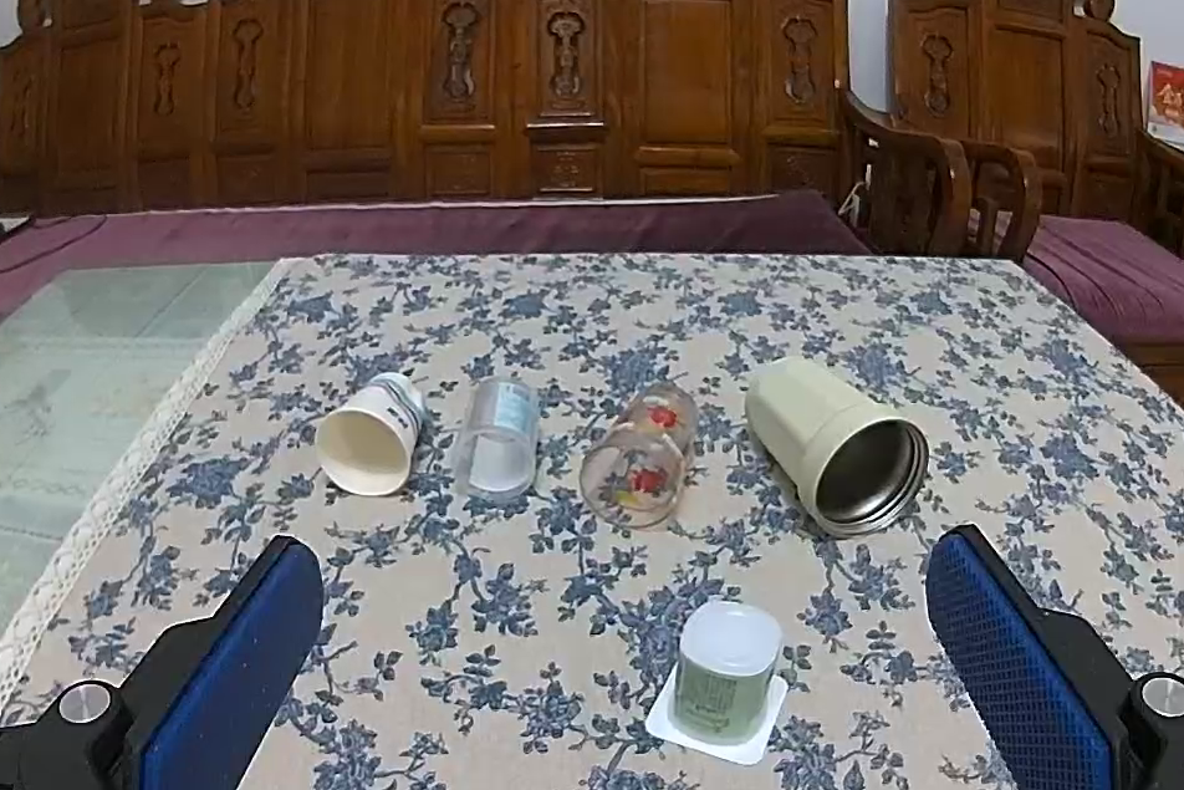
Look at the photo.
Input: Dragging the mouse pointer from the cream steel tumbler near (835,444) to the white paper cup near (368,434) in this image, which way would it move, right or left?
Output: left
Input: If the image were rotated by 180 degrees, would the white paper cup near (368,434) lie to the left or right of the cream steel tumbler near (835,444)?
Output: right
